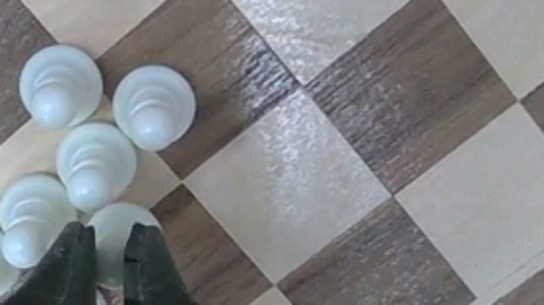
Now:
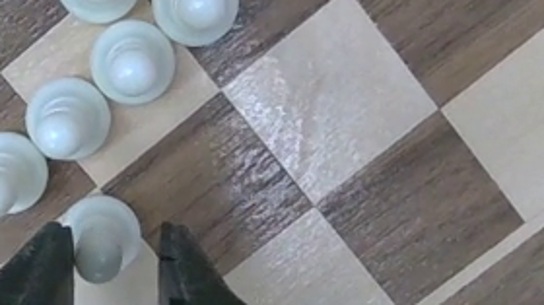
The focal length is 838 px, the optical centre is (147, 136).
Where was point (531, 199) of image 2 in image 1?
[483, 277]
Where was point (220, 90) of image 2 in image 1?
[181, 182]
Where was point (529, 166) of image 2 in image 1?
[481, 247]
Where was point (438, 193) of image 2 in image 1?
[391, 272]
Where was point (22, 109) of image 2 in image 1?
out of view
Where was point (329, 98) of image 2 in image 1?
[286, 187]
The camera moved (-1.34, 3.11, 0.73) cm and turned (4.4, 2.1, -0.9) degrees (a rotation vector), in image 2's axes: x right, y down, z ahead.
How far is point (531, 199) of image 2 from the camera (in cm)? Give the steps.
In image 1: (483, 277)
Lens distortion: small
Corrected for the turn = (483, 277) rotated by (-4.4, -2.1, 0.9) degrees = (450, 347)
Parallax in y = 347 − 199 = 148 px
Pixels from centre = 347 − 136 = 211 px
Depth = (focal length × move down − pixels from centre × move ahead) ÷ parallax = (838 × 3.11 − 211 × 0.73) ÷ 148 = (2606.18 − 154.03) ÷ 148 = 2452.15 ÷ 148 = 16.6 cm
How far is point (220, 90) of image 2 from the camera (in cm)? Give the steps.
In image 1: (181, 182)
Lens distortion: small
Corrected for the turn = (181, 182) rotated by (-4.4, -2.1, 0.9) degrees = (149, 247)
Parallax in y = 247 − 90 = 157 px
Pixels from centre = 247 − 136 = 111 px
Depth = (focal length × move down − pixels from centre × move ahead) ÷ parallax = (838 × 3.11 − 111 × 0.73) ÷ 157 = (2606.18 − 81.03) ÷ 157 = 2525.15 ÷ 157 = 16.1 cm
